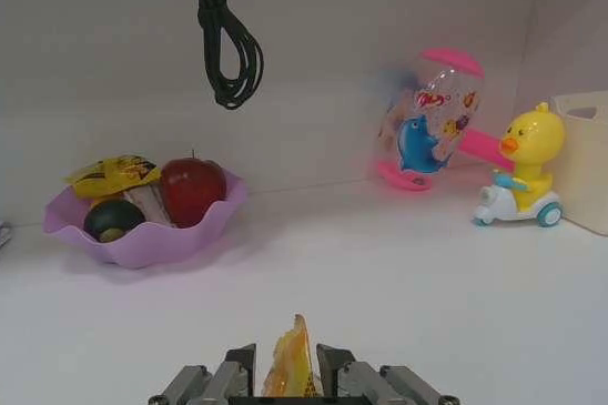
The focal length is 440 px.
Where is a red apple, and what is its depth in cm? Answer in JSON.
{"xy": [191, 186], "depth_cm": 47.3}
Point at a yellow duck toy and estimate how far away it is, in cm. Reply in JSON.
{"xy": [520, 166], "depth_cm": 44.8}
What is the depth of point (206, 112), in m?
0.554
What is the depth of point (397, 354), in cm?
30.4
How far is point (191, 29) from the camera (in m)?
0.508
